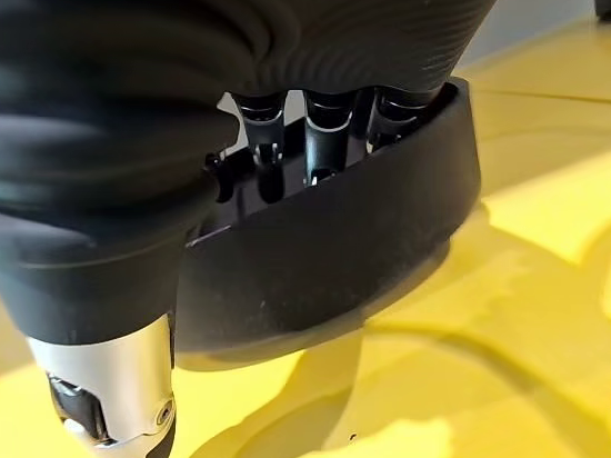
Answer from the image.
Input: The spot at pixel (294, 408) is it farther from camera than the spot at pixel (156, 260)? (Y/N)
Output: Y
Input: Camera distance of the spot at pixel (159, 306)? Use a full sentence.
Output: The spot at pixel (159, 306) lies at roughly 7.2 centimeters from the camera.
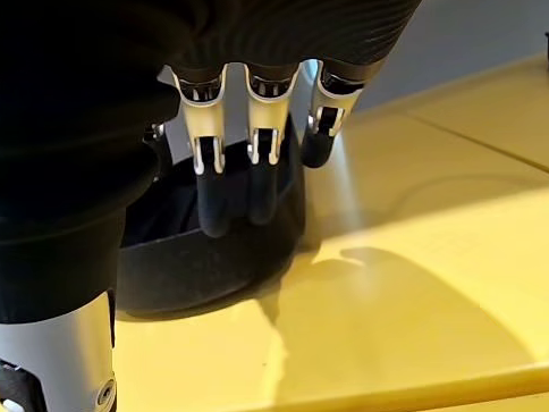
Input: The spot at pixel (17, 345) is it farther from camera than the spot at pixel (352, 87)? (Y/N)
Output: N
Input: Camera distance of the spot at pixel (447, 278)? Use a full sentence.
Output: The spot at pixel (447, 278) lies at roughly 14.2 centimeters from the camera.
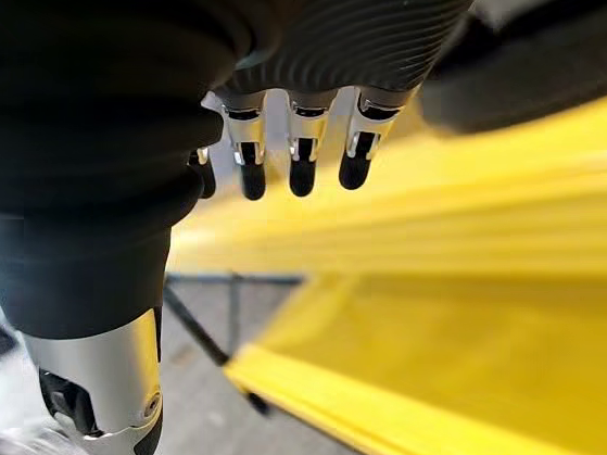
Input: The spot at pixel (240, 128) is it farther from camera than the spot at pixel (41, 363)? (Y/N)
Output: Y
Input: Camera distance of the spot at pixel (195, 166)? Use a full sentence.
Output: The spot at pixel (195, 166) lies at roughly 15.6 centimeters from the camera.
